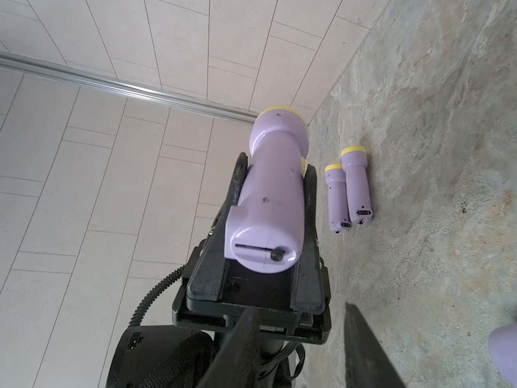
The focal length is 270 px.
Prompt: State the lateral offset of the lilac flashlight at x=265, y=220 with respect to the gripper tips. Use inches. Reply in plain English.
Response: The lateral offset of the lilac flashlight at x=265, y=220 from the gripper fingertips is 0.7 inches left.

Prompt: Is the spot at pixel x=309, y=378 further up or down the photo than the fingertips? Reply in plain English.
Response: In the photo, the spot at pixel x=309, y=378 appears further down.

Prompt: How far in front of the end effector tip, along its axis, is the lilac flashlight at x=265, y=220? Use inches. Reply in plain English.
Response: The forward offset of the lilac flashlight at x=265, y=220 from the gripper's fingertips along the gripper's pointing direction is 1.9 inches.

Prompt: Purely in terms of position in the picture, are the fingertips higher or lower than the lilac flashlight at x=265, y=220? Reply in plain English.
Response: The fingertips are lower in the picture.

